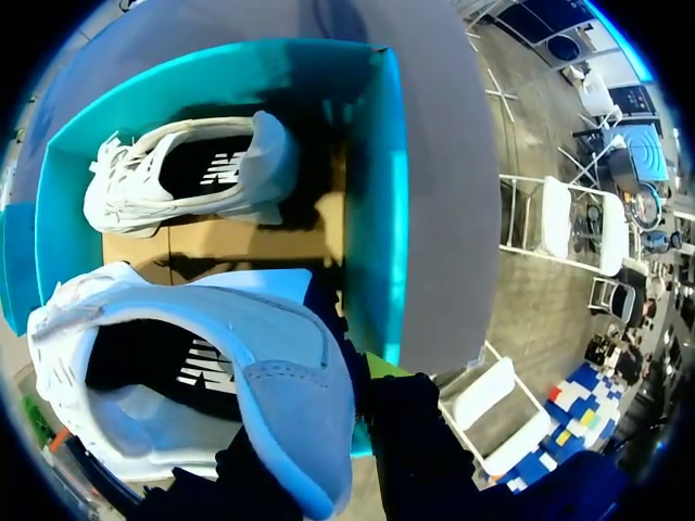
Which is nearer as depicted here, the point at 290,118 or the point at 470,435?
the point at 290,118

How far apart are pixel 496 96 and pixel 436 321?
70.12 inches

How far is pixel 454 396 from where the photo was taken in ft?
4.309

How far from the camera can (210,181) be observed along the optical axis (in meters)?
0.176

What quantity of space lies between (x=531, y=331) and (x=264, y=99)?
2197mm

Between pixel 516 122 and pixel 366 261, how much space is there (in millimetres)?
1886

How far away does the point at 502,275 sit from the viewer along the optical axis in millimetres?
1234

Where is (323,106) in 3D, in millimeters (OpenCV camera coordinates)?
(-21, -146, 174)

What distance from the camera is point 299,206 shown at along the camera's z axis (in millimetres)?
234

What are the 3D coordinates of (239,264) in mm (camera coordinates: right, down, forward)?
(-116, -2, 232)

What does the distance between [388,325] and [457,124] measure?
0.988 feet

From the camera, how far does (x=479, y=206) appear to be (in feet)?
0.912

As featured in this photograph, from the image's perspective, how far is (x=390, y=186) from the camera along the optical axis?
0.117 m

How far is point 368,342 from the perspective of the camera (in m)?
0.161

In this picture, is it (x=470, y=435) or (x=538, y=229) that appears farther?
(x=470, y=435)

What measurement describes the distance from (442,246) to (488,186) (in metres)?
0.127

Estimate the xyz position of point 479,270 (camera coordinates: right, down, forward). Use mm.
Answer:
(193, 7, 293)

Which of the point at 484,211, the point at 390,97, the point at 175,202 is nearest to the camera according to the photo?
the point at 390,97

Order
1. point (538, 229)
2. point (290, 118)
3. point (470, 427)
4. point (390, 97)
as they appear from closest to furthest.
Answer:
point (390, 97)
point (290, 118)
point (538, 229)
point (470, 427)

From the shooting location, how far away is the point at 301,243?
24.1cm

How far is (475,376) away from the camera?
1.317 m

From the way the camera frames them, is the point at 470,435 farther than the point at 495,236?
Yes

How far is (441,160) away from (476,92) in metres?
0.173
